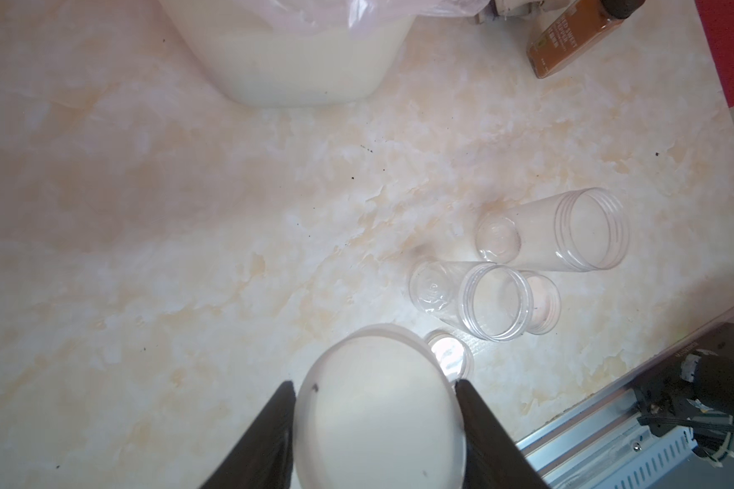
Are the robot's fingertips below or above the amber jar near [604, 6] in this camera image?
below
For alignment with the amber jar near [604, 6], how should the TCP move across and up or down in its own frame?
22.6 cm to the right / 14.9 cm up
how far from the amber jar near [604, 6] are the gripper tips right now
around 38.7 cm
